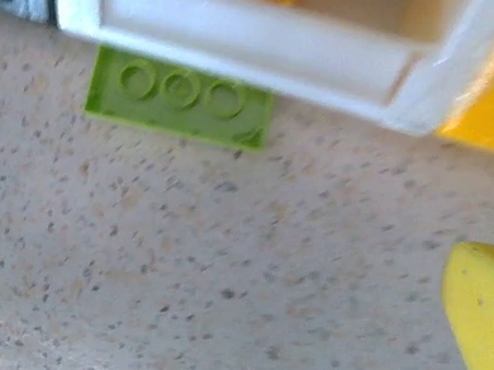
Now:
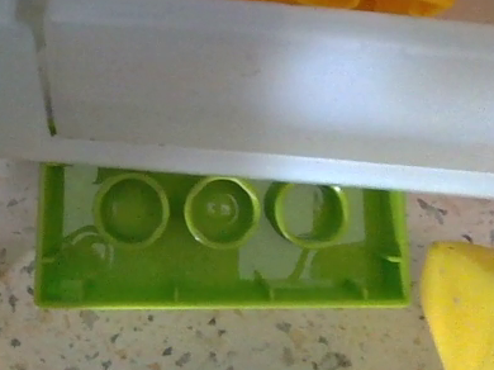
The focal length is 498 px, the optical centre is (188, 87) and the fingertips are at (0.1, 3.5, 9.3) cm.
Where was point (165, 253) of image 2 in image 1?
[148, 105]
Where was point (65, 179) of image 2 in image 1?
[108, 60]
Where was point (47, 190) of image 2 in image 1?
[98, 61]
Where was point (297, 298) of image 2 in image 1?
[208, 139]
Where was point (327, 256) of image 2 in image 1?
[230, 125]
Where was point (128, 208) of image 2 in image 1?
[135, 81]
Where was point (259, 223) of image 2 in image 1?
[200, 103]
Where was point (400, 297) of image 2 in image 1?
[259, 148]
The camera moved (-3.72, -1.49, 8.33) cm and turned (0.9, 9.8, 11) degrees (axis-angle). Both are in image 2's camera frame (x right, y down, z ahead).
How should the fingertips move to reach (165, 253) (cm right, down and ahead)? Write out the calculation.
In image 1: (148, 105)
Lens distortion: small
Without the rotation = (148, 105) rotated by (-0.9, -9.8, -11) degrees = (66, 129)
Shift in y = 129 - 253 = -124 px
Pixels from centre = 129 - 87 = 42 px
Depth = (focal length × move down - pixels from centre × move ahead) / shift = (498 × (-1.49) - 42 × 8.33) / (-124) = (-742.02 - 349.86) / (-124) = -1091.88 / (-124) = 8.8 cm
Right of the camera = (x - centre x) × depth / focal length = (165 - 188) × 8.8 / 498 = -0.4 cm
Down from the camera = (y - centre y) × depth / focal length = (253 - 87) × 8.8 / 498 = 2.9 cm
Offset = (right, down, depth) - fingertips = (-0.4, 2.9, 8.8) - (0.1, 3.5, 9.3) = (-0.5, -0.6, -0.5) cm
Would the fingertips close on that exact spot? yes
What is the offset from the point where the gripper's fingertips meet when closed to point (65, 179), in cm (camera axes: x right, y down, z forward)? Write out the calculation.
In image 1: (108, 60)
Lens distortion: small
Without the rotation = (108, 60) rotated by (-0.9, -9.8, -11) degrees = (15, 92)
Shift in y = 92 - 179 = -87 px
Pixels from centre = 92 - 87 = 5 px
Depth = (focal length × move down - pixels from centre × move ahead) / shift = (498 × (-1.49) - 5 × 8.33) / (-87) = (-742.02 - 41.65) / (-87) = -783.67 / (-87) = 9.0 cm
Right of the camera = (x - centre x) × depth / focal length = (65 - 188) × 9.0 / 498 = -2.2 cm
Down from the camera = (y - centre y) × depth / focal length = (179 - 87) × 9.0 / 498 = 1.7 cm
Offset = (right, down, depth) - fingertips = (-2.2, 1.7, 9.0) - (0.1, 3.5, 9.3) = (-2.3, -1.8, -0.3) cm
Would the fingertips close on that exact spot? maybe
